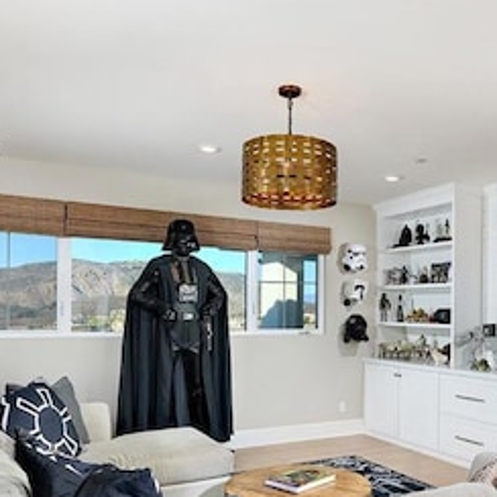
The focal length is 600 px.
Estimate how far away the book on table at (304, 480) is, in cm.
284.2
